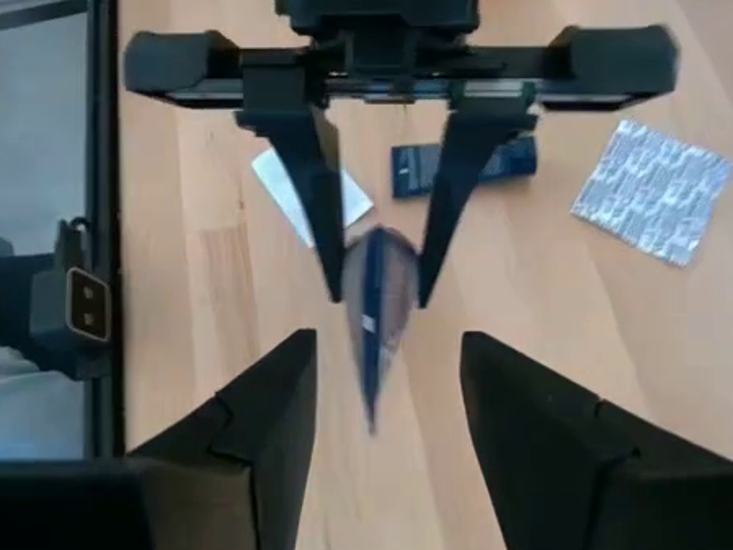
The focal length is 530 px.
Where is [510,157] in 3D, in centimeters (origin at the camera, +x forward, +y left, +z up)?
(37.3, -10.0, 8.2)

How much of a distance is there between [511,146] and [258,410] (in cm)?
34.3

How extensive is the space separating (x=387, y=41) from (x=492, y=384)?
126 mm

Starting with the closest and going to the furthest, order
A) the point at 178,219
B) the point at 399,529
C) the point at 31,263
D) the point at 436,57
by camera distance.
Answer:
the point at 436,57 → the point at 399,529 → the point at 178,219 → the point at 31,263

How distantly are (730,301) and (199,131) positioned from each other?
0.402 meters

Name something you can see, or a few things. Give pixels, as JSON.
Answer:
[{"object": "tube", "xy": [373, 325]}]

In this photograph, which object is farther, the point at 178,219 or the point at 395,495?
the point at 178,219

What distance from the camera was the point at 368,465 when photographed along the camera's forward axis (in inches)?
13.03

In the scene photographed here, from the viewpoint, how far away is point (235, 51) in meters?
0.189

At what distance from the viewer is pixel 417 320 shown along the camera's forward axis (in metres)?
0.360

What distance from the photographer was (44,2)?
5.230ft

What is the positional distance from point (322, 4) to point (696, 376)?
0.327m

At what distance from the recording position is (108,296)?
362mm

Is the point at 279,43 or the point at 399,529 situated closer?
the point at 399,529

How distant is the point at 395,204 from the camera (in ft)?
1.279

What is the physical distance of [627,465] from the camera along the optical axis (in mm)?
60

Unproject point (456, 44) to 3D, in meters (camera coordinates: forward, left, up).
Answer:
(0.182, -0.031, 0.079)

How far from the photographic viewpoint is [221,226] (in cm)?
39.3
